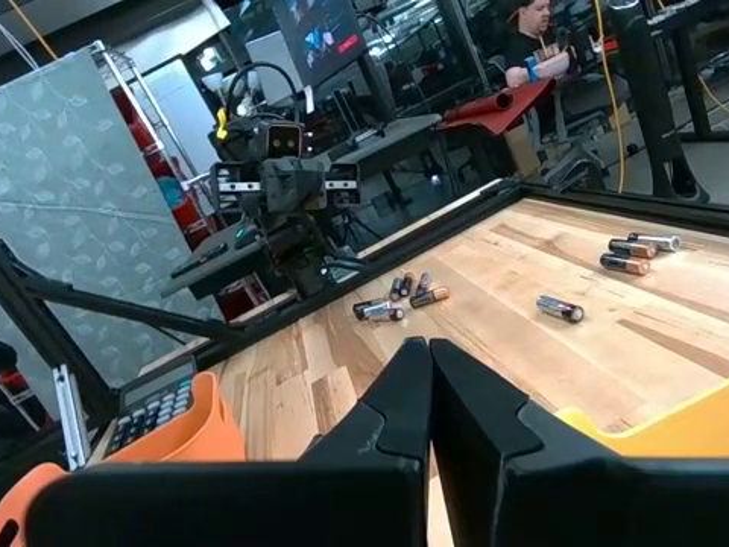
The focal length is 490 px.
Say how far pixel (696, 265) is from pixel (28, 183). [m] It's about 2.43 meters.
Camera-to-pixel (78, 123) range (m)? Pixel (78, 123) sits about 2.11 meters away.
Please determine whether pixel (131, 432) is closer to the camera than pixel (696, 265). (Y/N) N
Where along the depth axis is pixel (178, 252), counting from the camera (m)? Somewhere near 2.30 meters.
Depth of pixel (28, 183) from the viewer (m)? It's roughly 2.12 meters from the lens.
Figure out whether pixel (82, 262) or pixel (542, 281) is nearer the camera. Pixel (542, 281), I think.
